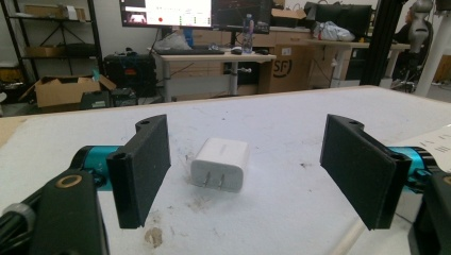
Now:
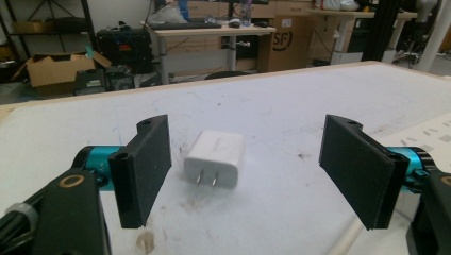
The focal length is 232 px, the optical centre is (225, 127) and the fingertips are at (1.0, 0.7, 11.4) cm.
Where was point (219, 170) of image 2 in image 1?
[225, 172]
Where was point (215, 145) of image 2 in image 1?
[221, 150]
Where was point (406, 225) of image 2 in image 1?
[408, 228]
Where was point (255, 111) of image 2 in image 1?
[258, 125]
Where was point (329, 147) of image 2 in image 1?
[330, 147]
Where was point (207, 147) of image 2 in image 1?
[214, 151]
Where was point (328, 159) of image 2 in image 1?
[329, 159]
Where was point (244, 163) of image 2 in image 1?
[248, 169]
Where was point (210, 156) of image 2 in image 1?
[216, 159]
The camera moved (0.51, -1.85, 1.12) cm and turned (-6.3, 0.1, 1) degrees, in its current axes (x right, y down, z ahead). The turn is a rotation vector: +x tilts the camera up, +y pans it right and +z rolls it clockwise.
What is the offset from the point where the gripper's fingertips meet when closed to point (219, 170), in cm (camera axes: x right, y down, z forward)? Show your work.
In image 1: (225, 172)
Lens distortion: small
Corrected for the turn = (225, 172) rotated by (6.3, -0.1, -1) degrees = (225, 146)
Parallax in y = 146 - 170 = -24 px
Pixels from centre = 146 - 127 = 19 px
Depth = (focal length × move down - pixels from centre × move ahead) / parallax = (232 × (-1.85) - 19 × 1.12) / (-24) = (-429.2 - 21.28) / (-24) = -450.48 / (-24) = 18.8 cm
Right of the camera = (x - centre x) × depth / focal length = (219 - 225) × 18.8 / 232 = -0.5 cm
Down from the camera = (y - centre y) × depth / focal length = (170 - 127) × 18.8 / 232 = 3.5 cm
Offset = (right, down, depth) - fingertips = (-0.5, 3.5, 18.8) - (1.0, 0.7, 11.4) = (-1.5, 2.8, 7.4) cm
Between the fingers? no
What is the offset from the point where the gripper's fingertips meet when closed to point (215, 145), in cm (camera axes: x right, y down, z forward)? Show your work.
In image 1: (221, 150)
Lens distortion: small
Corrected for the turn = (221, 150) rotated by (6.3, -0.1, -1) degrees = (221, 124)
Parallax in y = 124 - 145 = -21 px
Pixels from centre = 124 - 127 = -3 px
Depth = (focal length × move down - pixels from centre × move ahead) / parallax = (232 × (-1.85) - (-3) × 1.12) / (-21) = (-429.2 - (-3.36)) / (-21) = -425.84 / (-21) = 20.3 cm
Right of the camera = (x - centre x) × depth / focal length = (215 - 225) × 20.3 / 232 = -0.9 cm
Down from the camera = (y - centre y) × depth / focal length = (145 - 127) × 20.3 / 232 = 1.6 cm
Offset = (right, down, depth) - fingertips = (-0.9, 1.6, 20.3) - (1.0, 0.7, 11.4) = (-1.9, 0.9, 8.9) cm
Between the fingers? no
